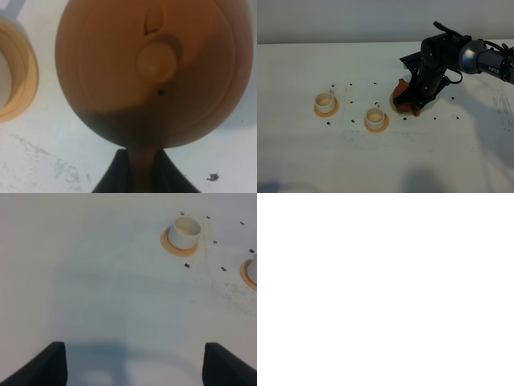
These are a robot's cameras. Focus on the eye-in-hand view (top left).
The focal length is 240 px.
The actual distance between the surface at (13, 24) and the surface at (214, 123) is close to 5.6 in.
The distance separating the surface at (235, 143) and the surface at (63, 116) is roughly 4.5 in.
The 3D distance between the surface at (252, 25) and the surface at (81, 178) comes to 5.9 in.
